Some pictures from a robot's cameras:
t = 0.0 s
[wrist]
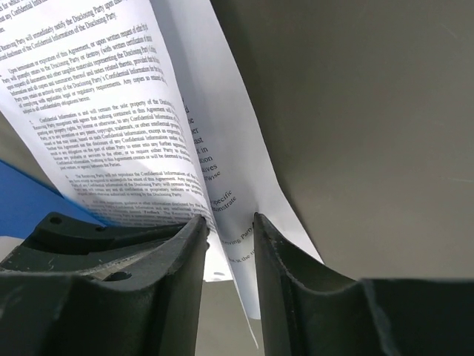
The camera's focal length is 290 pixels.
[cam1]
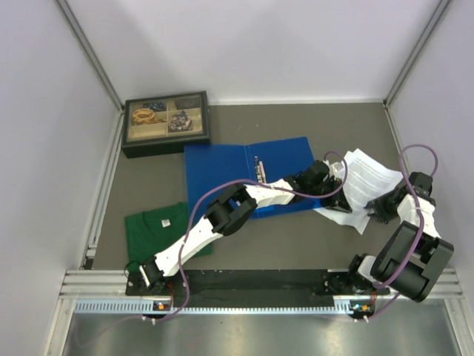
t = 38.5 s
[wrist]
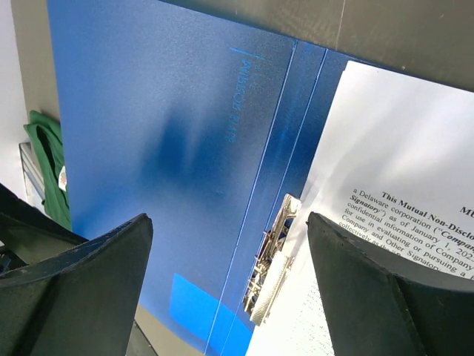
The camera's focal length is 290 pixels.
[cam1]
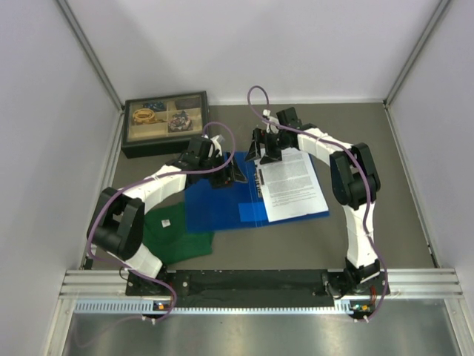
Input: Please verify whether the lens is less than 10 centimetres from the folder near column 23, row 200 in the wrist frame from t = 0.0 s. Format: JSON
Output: {"value": false}
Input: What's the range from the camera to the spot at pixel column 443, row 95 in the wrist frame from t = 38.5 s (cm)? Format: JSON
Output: {"value_cm": 11.2}
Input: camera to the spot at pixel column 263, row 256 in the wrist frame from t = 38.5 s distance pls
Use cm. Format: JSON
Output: {"value_cm": 20.5}
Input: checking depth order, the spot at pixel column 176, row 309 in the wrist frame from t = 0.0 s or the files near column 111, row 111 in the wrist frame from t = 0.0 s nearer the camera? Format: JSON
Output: {"value": "spot at pixel column 176, row 309 in the wrist frame from t = 0.0 s"}
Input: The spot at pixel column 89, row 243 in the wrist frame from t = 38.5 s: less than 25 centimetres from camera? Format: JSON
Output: {"value": true}
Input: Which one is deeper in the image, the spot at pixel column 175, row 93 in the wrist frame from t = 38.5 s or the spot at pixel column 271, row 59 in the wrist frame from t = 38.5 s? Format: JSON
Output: {"value": "spot at pixel column 175, row 93 in the wrist frame from t = 38.5 s"}
